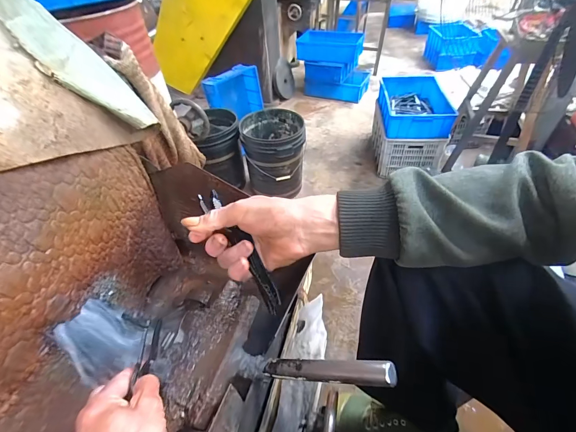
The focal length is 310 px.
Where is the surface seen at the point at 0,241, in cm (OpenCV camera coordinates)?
(-29.1, 2.6, 31.1)

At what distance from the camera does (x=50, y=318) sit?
352 mm

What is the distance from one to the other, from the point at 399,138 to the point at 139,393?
5.876ft

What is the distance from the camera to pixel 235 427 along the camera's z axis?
1.056ft

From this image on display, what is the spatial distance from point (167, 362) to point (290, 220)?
0.660 feet

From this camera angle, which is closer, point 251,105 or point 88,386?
point 88,386

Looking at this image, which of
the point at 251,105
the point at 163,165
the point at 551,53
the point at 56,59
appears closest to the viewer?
the point at 56,59

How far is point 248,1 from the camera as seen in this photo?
2133 mm

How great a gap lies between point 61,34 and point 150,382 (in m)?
0.466

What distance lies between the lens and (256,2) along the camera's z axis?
2.237 meters

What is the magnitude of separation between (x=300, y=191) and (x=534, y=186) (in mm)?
1677

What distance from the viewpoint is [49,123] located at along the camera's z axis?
14.69 inches

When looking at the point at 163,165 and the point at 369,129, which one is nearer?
the point at 163,165

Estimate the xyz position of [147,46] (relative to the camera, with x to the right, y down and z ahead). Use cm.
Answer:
(-76.2, -92.3, 167.5)

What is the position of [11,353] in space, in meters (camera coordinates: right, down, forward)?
(-0.290, 0.144, 0.323)

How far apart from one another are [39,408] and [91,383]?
56mm

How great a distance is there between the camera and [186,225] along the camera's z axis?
12.77 inches

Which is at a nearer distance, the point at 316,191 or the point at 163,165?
the point at 163,165

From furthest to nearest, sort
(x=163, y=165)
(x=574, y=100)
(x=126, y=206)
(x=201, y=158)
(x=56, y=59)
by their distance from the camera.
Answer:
(x=574, y=100) → (x=201, y=158) → (x=163, y=165) → (x=126, y=206) → (x=56, y=59)

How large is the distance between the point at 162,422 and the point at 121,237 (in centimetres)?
31.3

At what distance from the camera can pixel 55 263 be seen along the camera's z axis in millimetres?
360

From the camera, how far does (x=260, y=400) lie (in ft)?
1.284

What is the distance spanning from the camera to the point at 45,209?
0.354 metres
